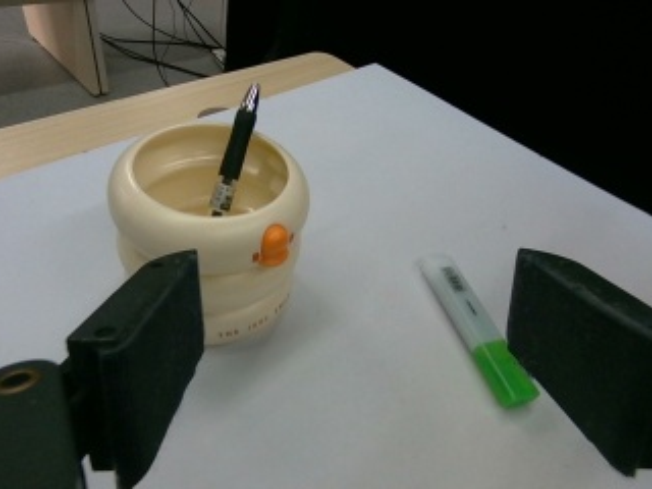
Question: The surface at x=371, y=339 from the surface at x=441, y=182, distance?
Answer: 0.205 m

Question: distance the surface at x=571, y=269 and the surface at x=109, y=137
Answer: 0.434 m

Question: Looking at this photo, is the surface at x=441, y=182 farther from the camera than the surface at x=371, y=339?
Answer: yes

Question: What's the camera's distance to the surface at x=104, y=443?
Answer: 0.068 m

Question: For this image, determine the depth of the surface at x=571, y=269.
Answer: 0.087 m

